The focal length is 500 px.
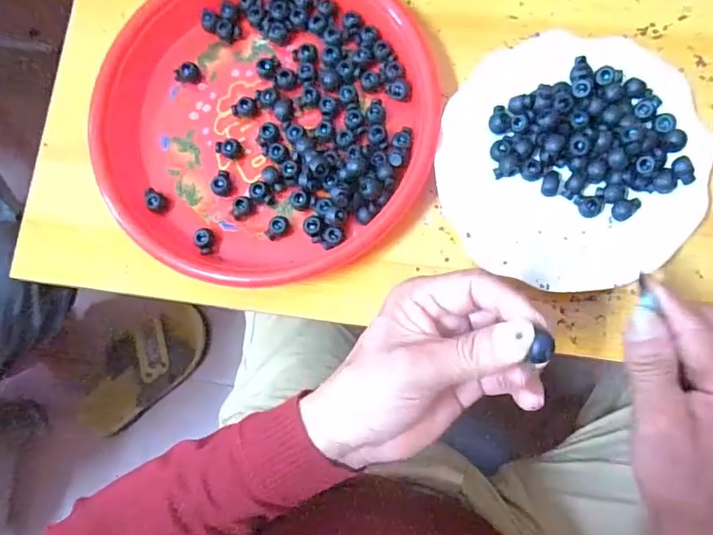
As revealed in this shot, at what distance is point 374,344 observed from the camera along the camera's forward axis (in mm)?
246

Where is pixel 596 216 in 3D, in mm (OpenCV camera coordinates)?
(175, -36, 359)

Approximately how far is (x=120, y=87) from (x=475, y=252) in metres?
0.295

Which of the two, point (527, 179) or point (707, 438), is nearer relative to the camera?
point (707, 438)

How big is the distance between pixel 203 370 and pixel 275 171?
24.22 inches

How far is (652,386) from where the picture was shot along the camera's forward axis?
9.53 inches

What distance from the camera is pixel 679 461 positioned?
0.226m

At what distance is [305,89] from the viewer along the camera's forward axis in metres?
0.401

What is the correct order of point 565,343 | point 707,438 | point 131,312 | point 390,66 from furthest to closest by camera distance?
point 131,312, point 390,66, point 565,343, point 707,438

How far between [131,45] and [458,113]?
251 mm

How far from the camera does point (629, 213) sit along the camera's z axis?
34.6 cm

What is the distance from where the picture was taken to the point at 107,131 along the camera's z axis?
40.2cm

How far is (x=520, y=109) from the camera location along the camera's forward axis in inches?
14.39

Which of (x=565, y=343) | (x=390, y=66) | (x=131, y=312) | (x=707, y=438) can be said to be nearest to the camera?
(x=707, y=438)

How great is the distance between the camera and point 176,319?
0.855 metres

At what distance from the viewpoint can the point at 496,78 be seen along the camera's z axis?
376 mm

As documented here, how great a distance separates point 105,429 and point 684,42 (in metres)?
0.919

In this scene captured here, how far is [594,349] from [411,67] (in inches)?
9.74

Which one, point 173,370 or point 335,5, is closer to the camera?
point 335,5

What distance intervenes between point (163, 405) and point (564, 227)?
2.494ft

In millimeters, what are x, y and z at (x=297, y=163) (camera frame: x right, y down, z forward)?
(-43, -76, 388)

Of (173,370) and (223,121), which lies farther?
(173,370)

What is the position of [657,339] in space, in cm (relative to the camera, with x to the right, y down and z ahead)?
(15.8, 3.8, 24.9)
